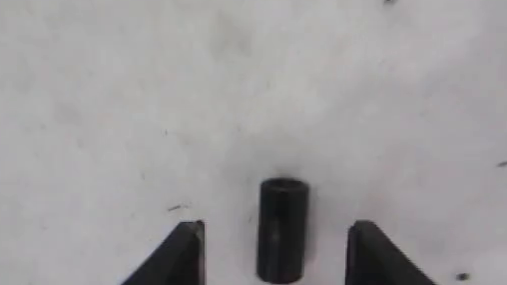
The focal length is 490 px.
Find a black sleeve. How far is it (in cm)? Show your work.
Pixel: (282, 229)
Endpoints: (280, 284), (285, 178)
Span in pixels = sqrt((285 - 280)^2 + (284 - 178)^2) = 106 px
Actual span: about 4.3 cm
Depth = focal length * actual span / span in pixels = 490 * 4.3 / 106 = 19.9 cm
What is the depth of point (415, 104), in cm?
21.2
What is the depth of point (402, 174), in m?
0.21
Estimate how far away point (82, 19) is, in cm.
20.3
